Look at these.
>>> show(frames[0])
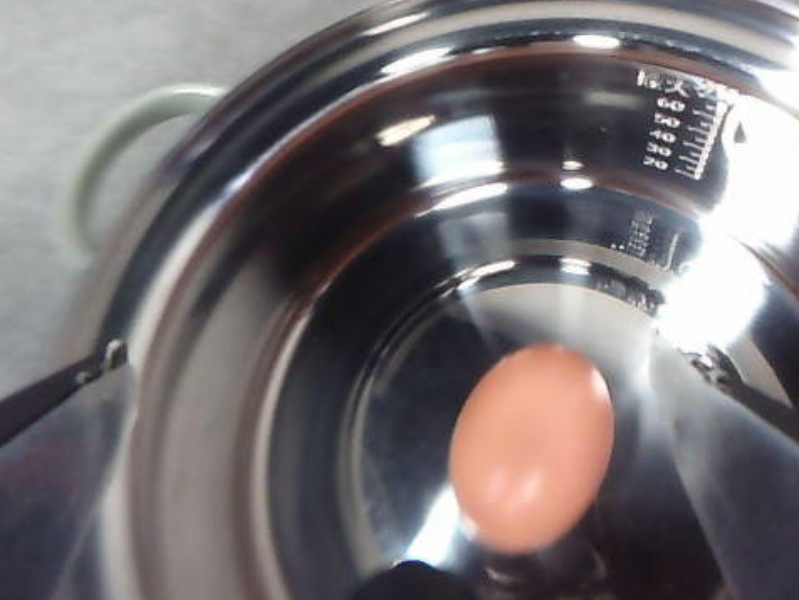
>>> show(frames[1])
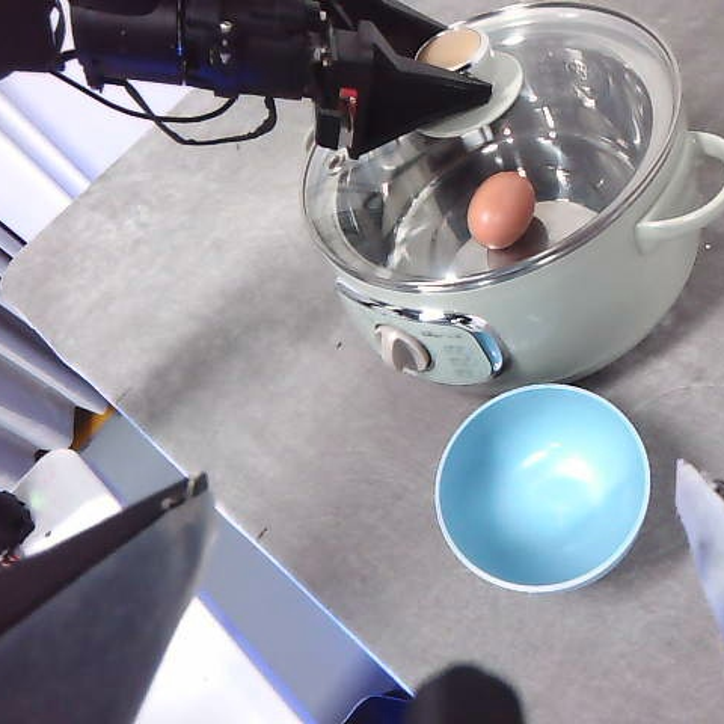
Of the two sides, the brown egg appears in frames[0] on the right.
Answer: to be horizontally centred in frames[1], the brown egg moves left.
